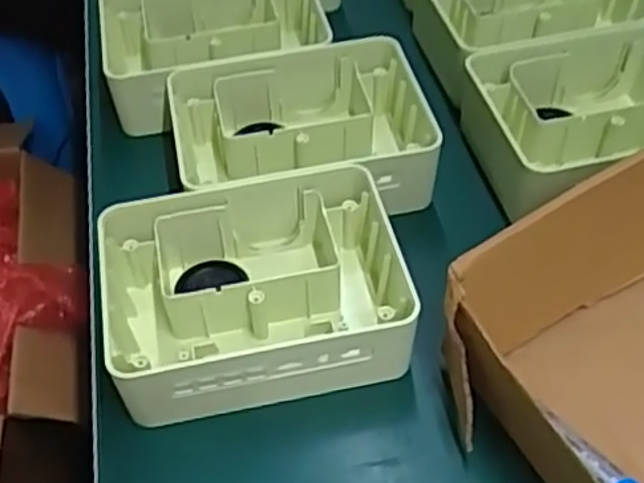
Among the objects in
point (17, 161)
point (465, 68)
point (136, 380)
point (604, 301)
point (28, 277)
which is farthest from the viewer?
point (17, 161)

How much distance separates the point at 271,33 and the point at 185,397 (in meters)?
0.272

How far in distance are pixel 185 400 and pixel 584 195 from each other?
198mm

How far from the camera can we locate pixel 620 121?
0.457 m

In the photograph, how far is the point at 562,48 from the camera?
1.608 ft

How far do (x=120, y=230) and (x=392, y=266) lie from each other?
0.138 m

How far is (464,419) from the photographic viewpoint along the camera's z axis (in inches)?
13.91

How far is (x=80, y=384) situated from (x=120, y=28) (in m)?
0.507

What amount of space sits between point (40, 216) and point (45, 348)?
0.337 metres

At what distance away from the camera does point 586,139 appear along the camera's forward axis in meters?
0.463

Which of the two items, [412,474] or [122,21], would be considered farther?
[122,21]

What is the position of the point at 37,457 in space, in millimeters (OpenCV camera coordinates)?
(-278, 211, 775)

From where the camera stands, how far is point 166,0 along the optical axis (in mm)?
544

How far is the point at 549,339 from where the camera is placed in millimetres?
392

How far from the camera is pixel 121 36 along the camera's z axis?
0.567 metres

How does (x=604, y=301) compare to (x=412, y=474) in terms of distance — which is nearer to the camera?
(x=412, y=474)

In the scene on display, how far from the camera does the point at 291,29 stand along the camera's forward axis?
568 millimetres

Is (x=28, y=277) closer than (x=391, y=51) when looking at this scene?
No

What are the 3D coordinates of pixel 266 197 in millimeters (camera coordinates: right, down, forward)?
(-29, -23, 412)

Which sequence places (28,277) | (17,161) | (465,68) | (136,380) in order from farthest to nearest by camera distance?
(17,161)
(28,277)
(465,68)
(136,380)

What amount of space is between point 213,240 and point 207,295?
4.7cm

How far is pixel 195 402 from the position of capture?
36.6 cm

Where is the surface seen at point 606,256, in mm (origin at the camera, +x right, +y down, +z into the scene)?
(131, 7, 378)
